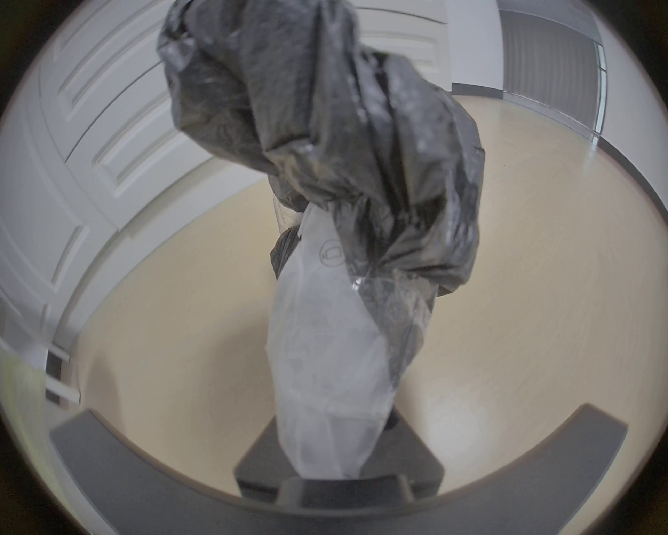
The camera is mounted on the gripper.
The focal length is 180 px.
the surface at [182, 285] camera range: 18.1cm
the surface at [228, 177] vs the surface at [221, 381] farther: the surface at [228, 177]
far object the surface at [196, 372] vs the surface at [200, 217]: the surface at [200, 217]
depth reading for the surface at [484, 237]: 12.7cm
